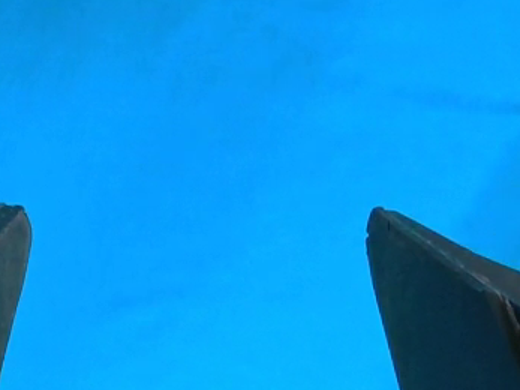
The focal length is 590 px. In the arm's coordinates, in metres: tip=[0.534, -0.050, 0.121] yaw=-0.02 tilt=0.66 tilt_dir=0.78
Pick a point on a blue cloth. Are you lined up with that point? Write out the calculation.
Blue cloth: pixel (230, 15)
Going straight down, the gripper lands at: (76, 95)
Error right in the image ≈ 0.068 m
Error up in the image ≈ 0.025 m
Image right, in the arm's axes = (cos(yaw), sin(yaw)) = (cos(-0.02), sin(-0.02)) = (1.000, -0.020)
Image up, in the arm's axes = (-sin(yaw), cos(yaw)) = (0.020, 1.000)
Move = error right × image right + error up × image up = 0.068 × (1.000, -0.020) + 0.025 × (0.020, 1.000) = (0.069, 0.024) m
Goal = tip + move = (0.534, -0.050) + (0.069, 0.024) = (0.603, -0.026) m
Distance to move = √(0.069² + 0.024²) = 0.073 m
Lined up (within 0.02 m)? 0.073 ≥ 0.02, so no
